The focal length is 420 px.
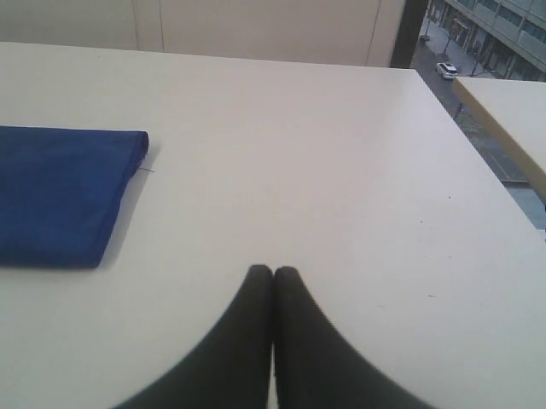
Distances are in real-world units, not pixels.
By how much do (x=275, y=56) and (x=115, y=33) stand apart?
0.408 metres

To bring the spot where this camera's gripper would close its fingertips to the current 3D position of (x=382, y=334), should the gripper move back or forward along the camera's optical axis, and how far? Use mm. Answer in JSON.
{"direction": "forward", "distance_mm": 173}

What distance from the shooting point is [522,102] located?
2.197 ft

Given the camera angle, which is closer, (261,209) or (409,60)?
(261,209)

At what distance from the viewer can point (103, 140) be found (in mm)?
440

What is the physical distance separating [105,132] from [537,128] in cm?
57.3

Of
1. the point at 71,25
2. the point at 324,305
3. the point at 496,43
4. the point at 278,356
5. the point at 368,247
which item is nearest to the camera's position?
the point at 278,356

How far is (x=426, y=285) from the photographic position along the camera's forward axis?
332 mm

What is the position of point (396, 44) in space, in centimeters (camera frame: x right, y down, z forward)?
(32.5, -37.3, 111.0)

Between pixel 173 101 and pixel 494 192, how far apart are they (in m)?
0.398

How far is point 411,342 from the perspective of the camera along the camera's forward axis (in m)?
0.290

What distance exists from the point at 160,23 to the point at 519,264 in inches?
38.48

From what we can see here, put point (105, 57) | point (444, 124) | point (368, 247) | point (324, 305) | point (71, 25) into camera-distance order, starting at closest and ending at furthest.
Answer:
point (324, 305)
point (368, 247)
point (444, 124)
point (105, 57)
point (71, 25)

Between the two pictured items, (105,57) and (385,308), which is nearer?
(385,308)

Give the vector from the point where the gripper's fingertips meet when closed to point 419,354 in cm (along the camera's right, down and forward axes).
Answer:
(9.9, 8.0, 16.4)

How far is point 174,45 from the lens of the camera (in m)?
1.095

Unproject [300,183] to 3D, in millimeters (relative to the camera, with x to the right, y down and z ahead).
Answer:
(29, -3, 430)

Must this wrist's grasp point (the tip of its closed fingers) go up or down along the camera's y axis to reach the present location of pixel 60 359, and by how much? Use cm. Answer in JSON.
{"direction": "down", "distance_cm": 7.5}

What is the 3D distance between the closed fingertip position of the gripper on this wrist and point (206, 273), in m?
0.215

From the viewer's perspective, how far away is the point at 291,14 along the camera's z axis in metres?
1.054

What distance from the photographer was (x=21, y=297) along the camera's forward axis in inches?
11.65

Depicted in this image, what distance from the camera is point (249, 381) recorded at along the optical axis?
6.5 centimetres

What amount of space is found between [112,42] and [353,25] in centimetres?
61.6

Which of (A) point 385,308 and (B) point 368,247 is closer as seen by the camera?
(A) point 385,308

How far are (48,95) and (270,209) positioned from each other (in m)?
0.351

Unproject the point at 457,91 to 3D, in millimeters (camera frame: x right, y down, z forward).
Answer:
(318, -163, 726)

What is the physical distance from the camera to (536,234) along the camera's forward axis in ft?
1.284
